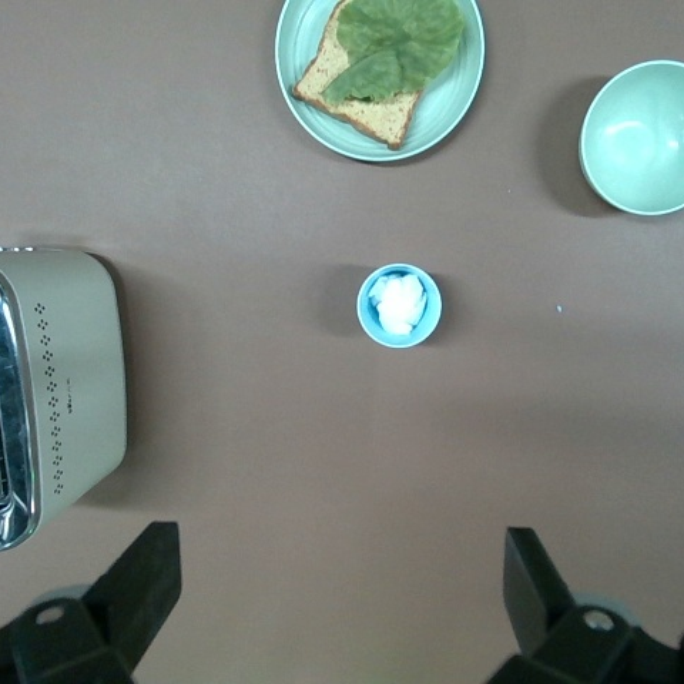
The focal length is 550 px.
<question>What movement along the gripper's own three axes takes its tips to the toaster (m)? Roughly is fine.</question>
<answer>0.27 left, 0.04 up, 0.27 forward</answer>
